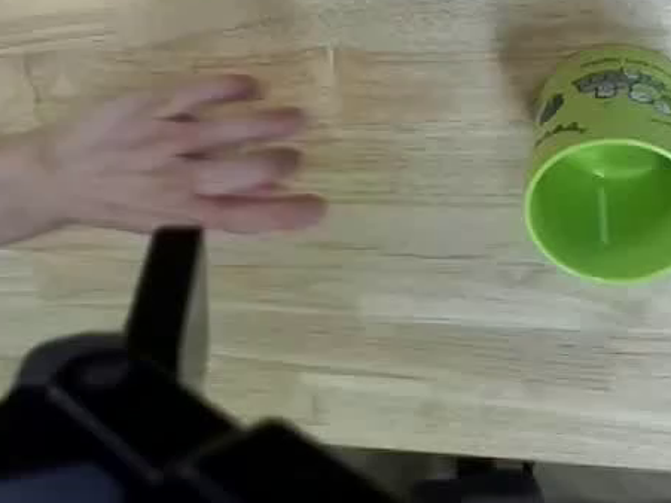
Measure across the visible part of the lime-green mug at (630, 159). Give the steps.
True span ~ 11.9 cm
Edges: (597, 48), (664, 272)
Span in pixels = sqrt((664 - 597)**2 + (272 - 48)**2) = 234 px
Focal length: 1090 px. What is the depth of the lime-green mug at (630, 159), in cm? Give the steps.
Distance from the camera = focal length * true span / span in pixels = 1090 * 11.9 / 234 = 55.4 cm
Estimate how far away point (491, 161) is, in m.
0.63
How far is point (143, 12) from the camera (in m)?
0.63
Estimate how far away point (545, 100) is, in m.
0.57
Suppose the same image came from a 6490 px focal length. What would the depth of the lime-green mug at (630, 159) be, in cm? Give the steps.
Distance from the camera = focal length * true span / span in pixels = 6490 * 11.9 / 234 = 330.0 cm
